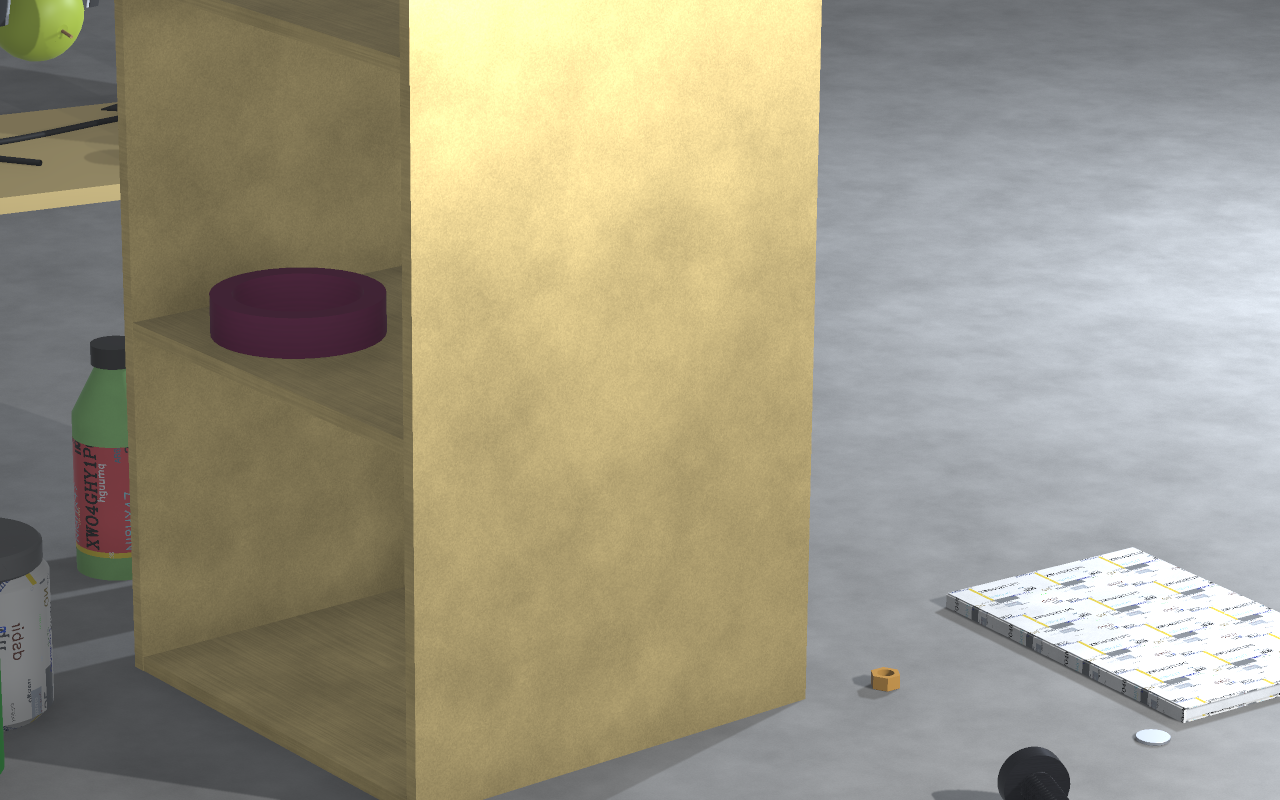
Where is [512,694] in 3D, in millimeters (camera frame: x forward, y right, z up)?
(2274, -70, -163)

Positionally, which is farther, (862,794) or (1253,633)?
(1253,633)

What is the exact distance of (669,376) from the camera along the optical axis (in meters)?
2.289

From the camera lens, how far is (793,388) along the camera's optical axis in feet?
7.718

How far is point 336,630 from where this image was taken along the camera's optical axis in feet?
8.191

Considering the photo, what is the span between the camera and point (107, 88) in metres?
3.811

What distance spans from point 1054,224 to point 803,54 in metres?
1.138

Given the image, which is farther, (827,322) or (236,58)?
(827,322)

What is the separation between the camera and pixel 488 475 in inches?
87.52

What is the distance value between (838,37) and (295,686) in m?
1.749

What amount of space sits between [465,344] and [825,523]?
1.881 feet

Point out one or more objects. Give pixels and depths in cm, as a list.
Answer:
- nut [885,679]: 243.2 cm

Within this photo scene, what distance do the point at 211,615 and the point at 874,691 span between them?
40.1 cm

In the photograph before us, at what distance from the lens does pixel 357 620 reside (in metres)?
2.513

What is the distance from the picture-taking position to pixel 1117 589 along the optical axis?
2.573 meters

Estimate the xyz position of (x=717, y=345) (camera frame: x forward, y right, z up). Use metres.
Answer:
(2.306, 0.043, 0.031)

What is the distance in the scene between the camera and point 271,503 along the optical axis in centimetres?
248.5
